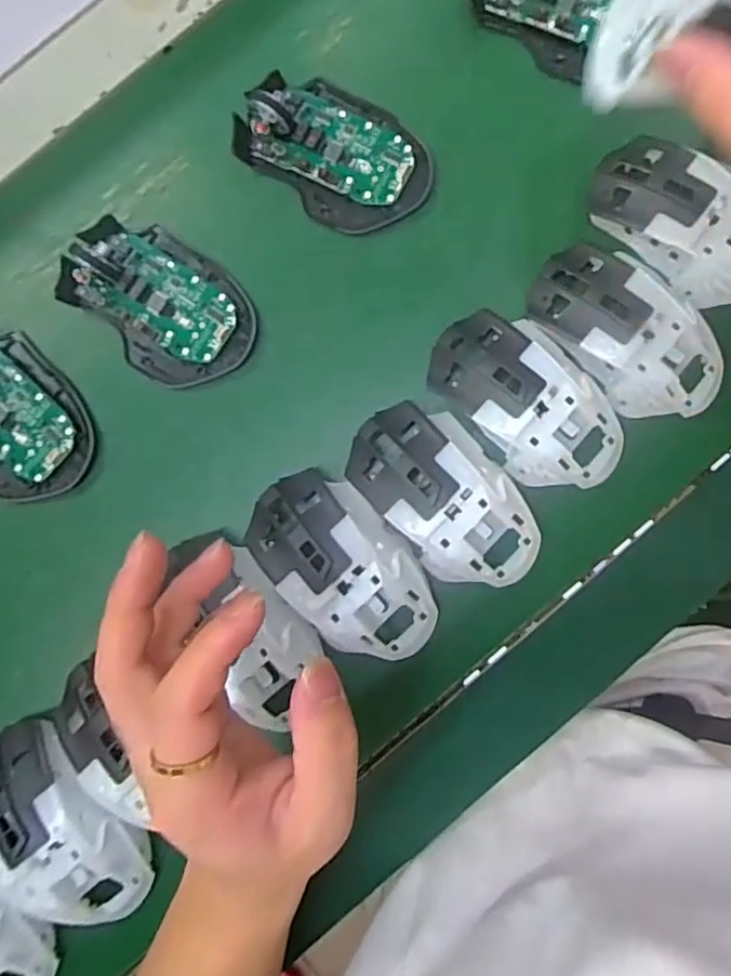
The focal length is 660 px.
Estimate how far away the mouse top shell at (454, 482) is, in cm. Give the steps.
Opposite edges: (374, 416), (518, 581)
Physical size ≈ 11.8 cm
Apparent size = √((518 − 374)² + (581 − 416)²) = 219 px
Depth = focal length × physical size ÷ apparent size = 660 × 11.8 ÷ 219 = 35.6 cm
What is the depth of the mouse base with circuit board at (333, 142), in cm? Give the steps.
Opposite edges: (255, 87), (410, 215)
Physical size ≈ 11.9 cm
Apparent size = √((410 − 255)² + (215 − 87)²) = 201 px
Depth = focal length × physical size ÷ apparent size = 660 × 11.9 ÷ 201 = 39.1 cm
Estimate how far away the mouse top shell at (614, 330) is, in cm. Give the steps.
Opposite edges: (556, 253), (703, 412)
Physical size ≈ 11.8 cm
Apparent size = √((703 − 556)² + (412 − 253)²) = 217 px
Depth = focal length × physical size ÷ apparent size = 660 × 11.8 ÷ 217 = 35.9 cm
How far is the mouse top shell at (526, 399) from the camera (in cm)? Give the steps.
Opposite edges: (453, 323), (601, 483)
Physical size ≈ 11.8 cm
Apparent size = √((601 − 453)² + (483 − 323)²) = 218 px
Depth = focal length × physical size ÷ apparent size = 660 × 11.8 ÷ 218 = 35.7 cm
